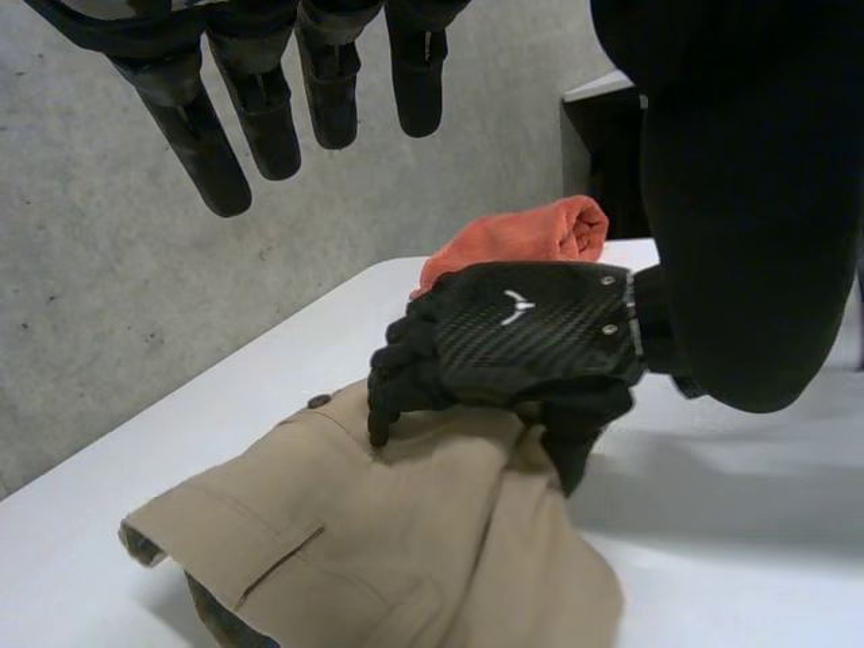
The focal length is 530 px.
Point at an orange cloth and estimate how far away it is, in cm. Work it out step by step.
Pixel: (519, 236)
Edges: (426, 260), (608, 223)
Apparent span = √((608 - 426)² + (260 - 223)²) = 186 px
Actual span ≈ 23.1 cm
Distance from the camera = focal length · actual span / apparent span = 530 · 23.1 / 186 = 65.8 cm
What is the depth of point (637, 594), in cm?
26.4
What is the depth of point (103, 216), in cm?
62.3
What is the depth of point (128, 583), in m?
0.375
